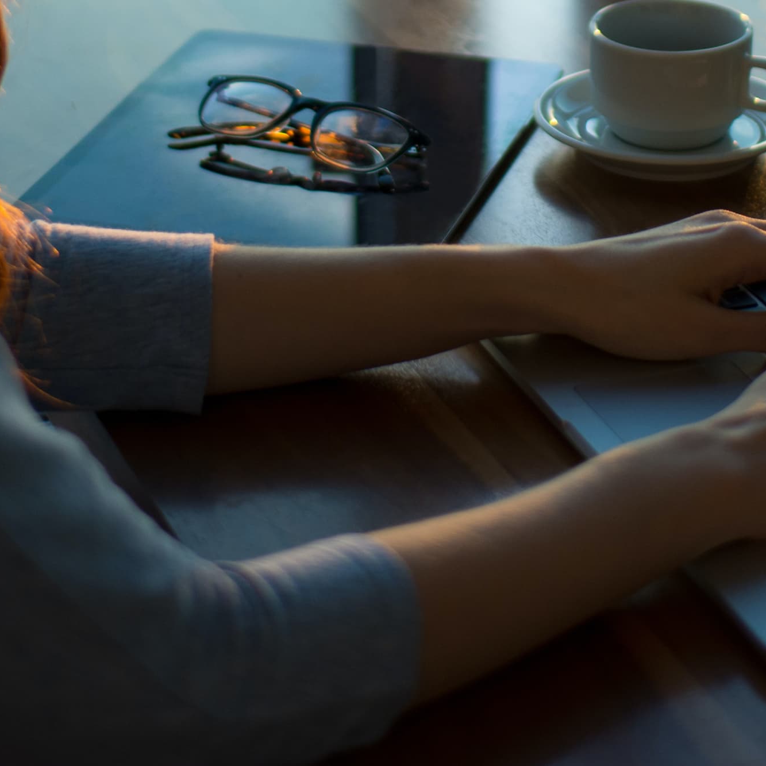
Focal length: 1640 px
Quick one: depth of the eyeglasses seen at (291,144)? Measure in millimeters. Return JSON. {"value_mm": 921}
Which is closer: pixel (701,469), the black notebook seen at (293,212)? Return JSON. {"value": "pixel (701,469)"}
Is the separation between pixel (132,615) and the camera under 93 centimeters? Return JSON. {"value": true}
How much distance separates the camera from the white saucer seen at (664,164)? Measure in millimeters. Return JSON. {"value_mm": 887}
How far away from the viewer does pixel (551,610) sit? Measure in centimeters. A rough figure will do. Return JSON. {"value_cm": 56}
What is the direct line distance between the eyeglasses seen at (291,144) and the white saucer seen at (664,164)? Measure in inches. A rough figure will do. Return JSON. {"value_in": 8}
